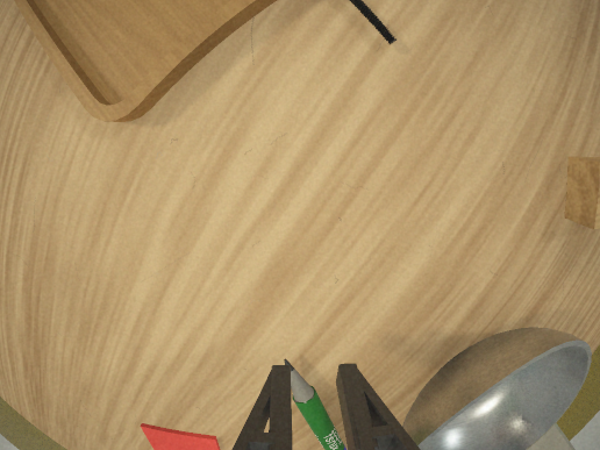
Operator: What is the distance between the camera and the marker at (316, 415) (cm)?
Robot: 12.7 centimeters.
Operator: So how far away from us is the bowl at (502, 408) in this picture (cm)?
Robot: 13.6 centimeters.
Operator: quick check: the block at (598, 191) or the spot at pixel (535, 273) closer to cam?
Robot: The block at (598, 191).
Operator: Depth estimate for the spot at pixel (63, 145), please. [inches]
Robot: 3.8 inches.
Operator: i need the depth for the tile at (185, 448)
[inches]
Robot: 5.9 inches.
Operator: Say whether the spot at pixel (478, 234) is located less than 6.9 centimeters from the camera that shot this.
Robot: Nope.
